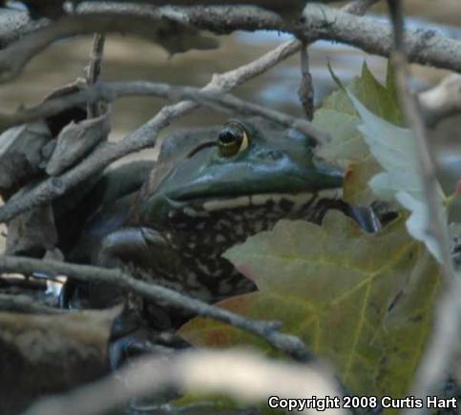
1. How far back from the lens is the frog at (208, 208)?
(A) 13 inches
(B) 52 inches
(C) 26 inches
(C)
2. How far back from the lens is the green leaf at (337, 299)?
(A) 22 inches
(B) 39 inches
(A)
